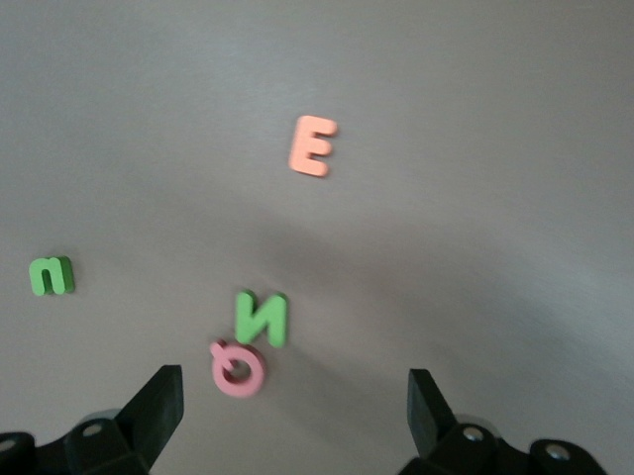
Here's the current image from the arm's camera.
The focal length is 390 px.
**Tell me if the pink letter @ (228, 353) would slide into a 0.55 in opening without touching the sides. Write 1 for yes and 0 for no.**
0

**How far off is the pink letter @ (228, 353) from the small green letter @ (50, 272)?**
That's roughly 5.0 in.

